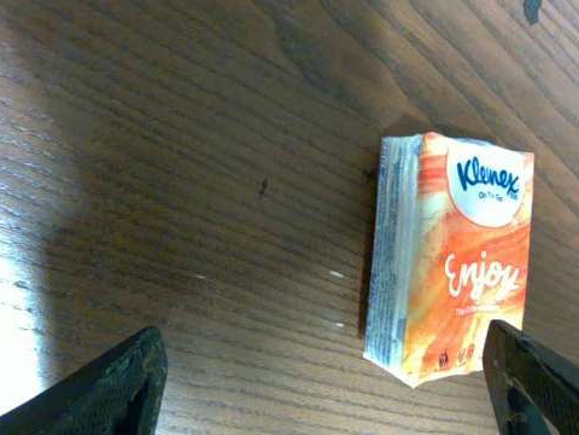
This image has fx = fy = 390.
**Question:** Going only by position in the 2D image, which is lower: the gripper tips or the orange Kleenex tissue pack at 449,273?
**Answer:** The gripper tips.

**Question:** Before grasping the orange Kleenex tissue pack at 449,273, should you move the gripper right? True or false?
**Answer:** True.

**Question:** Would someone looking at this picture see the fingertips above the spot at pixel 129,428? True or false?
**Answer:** True.

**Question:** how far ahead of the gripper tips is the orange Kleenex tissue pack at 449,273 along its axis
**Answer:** Roughly 1.0 inches.

